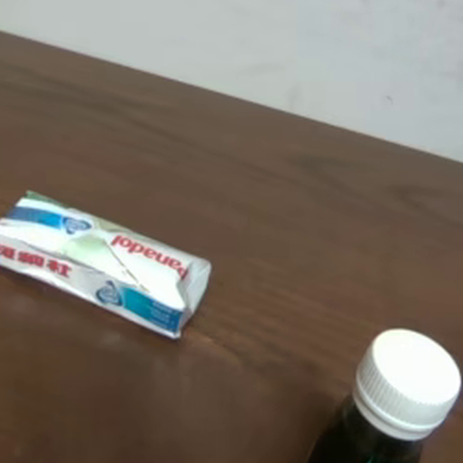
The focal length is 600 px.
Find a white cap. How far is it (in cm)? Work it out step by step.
Pixel: (406, 377)
Edge pixels: (383, 430), (429, 339)
Size in the image = sqrt((429 - 383)^2 + (430 - 339)^2) = 102 px
Actual size: about 3.3 cm
Distance from the camera = focal length * actual size / size in the image = 600 * 3.3 / 102 = 19.4 cm
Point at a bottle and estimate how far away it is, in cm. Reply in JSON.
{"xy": [366, 454], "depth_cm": 19.0}
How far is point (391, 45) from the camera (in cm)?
55.1
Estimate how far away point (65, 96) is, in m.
0.560
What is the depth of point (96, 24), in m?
0.623
